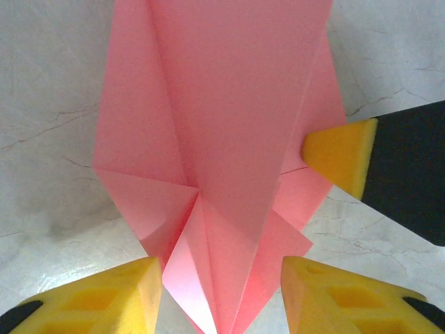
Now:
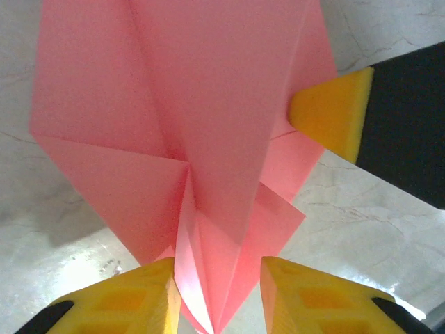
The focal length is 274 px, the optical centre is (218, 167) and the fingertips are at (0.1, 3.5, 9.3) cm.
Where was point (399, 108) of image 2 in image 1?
[401, 155]
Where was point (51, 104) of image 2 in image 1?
[107, 141]
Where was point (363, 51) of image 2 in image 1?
[367, 99]
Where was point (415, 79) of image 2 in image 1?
[415, 132]
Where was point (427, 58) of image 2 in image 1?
[426, 114]
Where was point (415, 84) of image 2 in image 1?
[415, 136]
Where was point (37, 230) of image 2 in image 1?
[79, 241]
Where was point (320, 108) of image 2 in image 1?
[328, 149]
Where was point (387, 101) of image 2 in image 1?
[390, 148]
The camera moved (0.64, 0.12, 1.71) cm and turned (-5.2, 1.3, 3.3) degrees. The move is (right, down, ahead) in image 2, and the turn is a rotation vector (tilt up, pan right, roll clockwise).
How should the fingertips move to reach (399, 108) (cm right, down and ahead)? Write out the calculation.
Match in image 1: (401, 155)
Lens distortion: small
With the camera's turn undone = (401, 155) rotated by (5.2, -1.3, -3.3) degrees = (392, 120)
Shift in y = 120 - 108 = 12 px
Pixels from centre = 120 - 167 = -47 px
Depth = (focal length * move down - pixels from centre * move ahead) / shift = (274 * 0.12 - (-47) * 1.71) / 12 = (32.88 - (-80.37)) / 12 = 113.25 / 12 = 9.4 cm
Right of the camera = (x - centre x) * depth / focal length = (399 - 218) * 9.4 / 274 = 6.2 cm
Down from the camera = (y - centre y) * depth / focal length = (108 - 167) * 9.4 / 274 = -2.0 cm
Offset = (right, down, depth) - fingertips = (6.2, -2.0, 9.4) - (0.1, 3.5, 9.3) = (6.1, -5.5, 0.1) cm
Is that point where the fingertips would close? no
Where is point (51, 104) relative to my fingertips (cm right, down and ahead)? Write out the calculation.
Match in image 1: (107, 141)
Lens distortion: small
With the camera's turn undone = (107, 141) rotated by (5.2, -1.3, -3.3) degrees = (96, 122)
Shift in x = 96 - 51 = 45 px
Pixels from centre = 96 - 218 = -122 px
Depth = (focal length * move right - pixels from centre * move ahead) / shift = (274 * 0.64 - (-122) * 1.71) / 45 = (175.36 - (-208.62)) / 45 = 383.98 / 45 = 8.5 cm
Right of the camera = (x - centre x) * depth / focal length = (51 - 218) * 8.5 / 274 = -5.2 cm
Down from the camera = (y - centre y) * depth / focal length = (104 - 167) * 8.5 / 274 = -2.0 cm
Offset = (right, down, depth) - fingertips = (-5.2, -2.0, 8.5) - (0.1, 3.5, 9.3) = (-5.3, -5.5, -0.8) cm
Is that point where the fingertips would close? no
